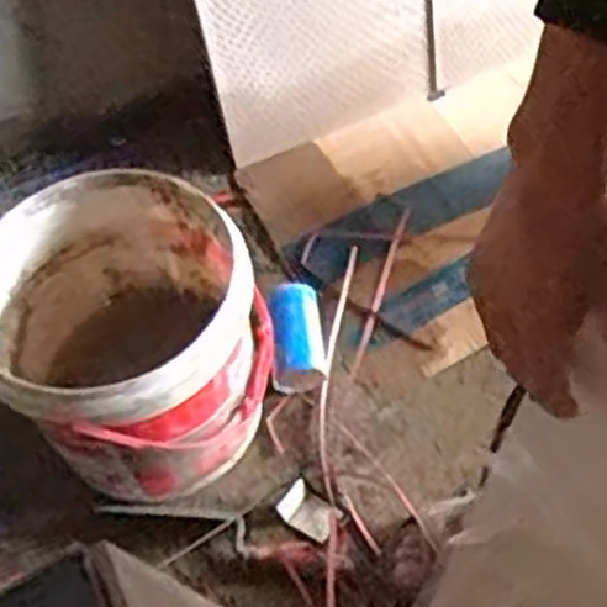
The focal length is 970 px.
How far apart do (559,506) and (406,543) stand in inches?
26.23

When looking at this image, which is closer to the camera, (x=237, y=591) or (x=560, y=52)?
(x=560, y=52)

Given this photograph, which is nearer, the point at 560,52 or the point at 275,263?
the point at 560,52

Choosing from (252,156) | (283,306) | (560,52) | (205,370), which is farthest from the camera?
(252,156)

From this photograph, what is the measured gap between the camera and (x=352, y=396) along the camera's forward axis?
4.694ft

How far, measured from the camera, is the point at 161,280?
4.611 feet

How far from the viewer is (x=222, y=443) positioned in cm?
132.5

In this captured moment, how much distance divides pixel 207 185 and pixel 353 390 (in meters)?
0.465

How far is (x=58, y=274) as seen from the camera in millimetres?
1291

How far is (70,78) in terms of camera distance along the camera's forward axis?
1.560 metres

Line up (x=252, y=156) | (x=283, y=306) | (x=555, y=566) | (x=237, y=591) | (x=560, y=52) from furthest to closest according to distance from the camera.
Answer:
1. (x=252, y=156)
2. (x=283, y=306)
3. (x=237, y=591)
4. (x=555, y=566)
5. (x=560, y=52)

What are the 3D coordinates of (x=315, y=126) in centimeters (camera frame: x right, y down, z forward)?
(2.1, -29.6, 160.8)

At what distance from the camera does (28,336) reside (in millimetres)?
1283

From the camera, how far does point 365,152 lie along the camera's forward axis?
1.620m

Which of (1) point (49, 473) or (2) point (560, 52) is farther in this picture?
(1) point (49, 473)

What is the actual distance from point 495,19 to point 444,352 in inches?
23.14

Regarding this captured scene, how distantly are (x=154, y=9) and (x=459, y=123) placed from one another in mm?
541

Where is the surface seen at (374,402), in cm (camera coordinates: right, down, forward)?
(10.6, 14.4, 143.0)

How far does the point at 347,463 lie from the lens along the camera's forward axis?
137.9 cm

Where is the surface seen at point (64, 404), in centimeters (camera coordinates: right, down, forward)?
(-24.9, 10.4, 108.4)

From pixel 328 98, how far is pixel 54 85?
427mm

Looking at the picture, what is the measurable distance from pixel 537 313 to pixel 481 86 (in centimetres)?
122.6

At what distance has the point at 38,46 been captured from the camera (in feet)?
4.872
